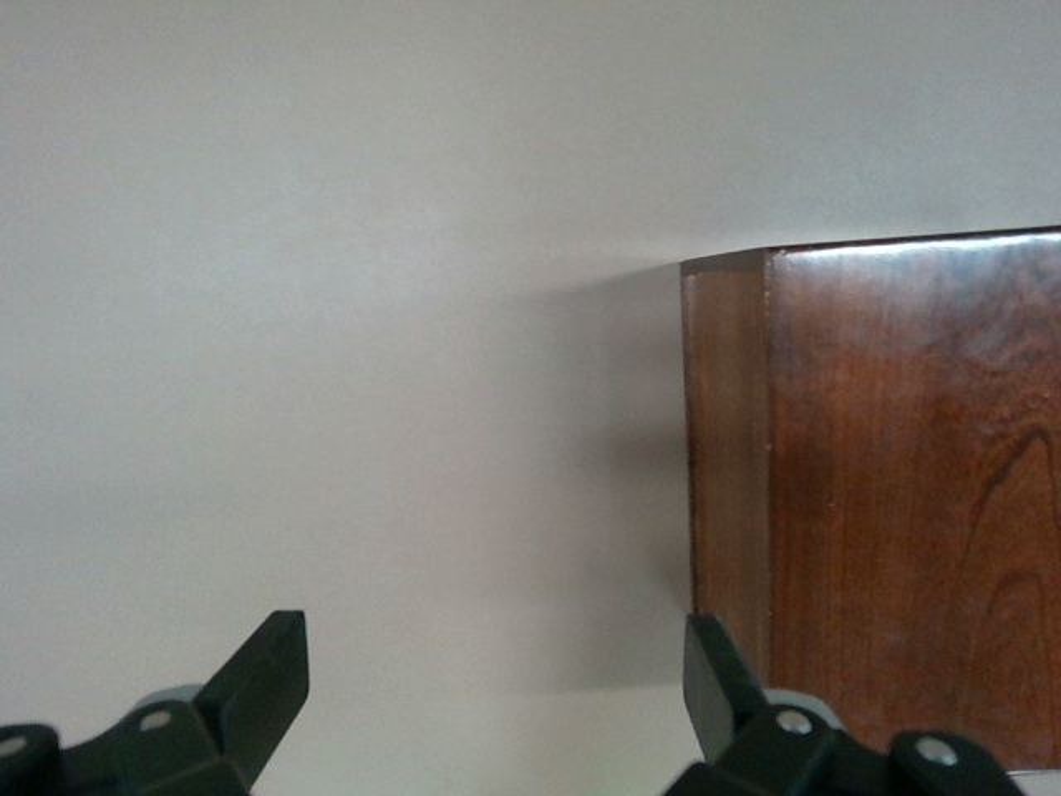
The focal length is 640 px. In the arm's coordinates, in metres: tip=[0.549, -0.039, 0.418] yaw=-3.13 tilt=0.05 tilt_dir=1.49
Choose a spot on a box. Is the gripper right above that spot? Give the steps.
Box: pixel (912, 498)
Going straight down, the gripper lands at: (526, 408)
Gap right in the picture ≈ 0.233 m
Gap up in the picture ≈ -0.029 m
Picture right, in the arm's axes = (cos(yaw), sin(yaw)) = (cos(-3.13), sin(-3.13)) = (-1.000, -0.012)
Picture up, in the arm's axes = (-sin(yaw), cos(yaw)) = (0.012, -1.000)
Move = gap right * picture right + gap up * picture up = 0.233 * (-1.000, -0.012) + (-0.029) * (0.012, -1.000) = (-0.233, 0.026) m
Goal = tip + move = (0.549, -0.039) + (-0.233, 0.026) = (0.316, -0.013) m
Length of the move = sqrt((-0.233)^2 + 0.026^2) = 0.234 m
Lined up (within 0.02 m)? 0.234 >= 0.02, so no
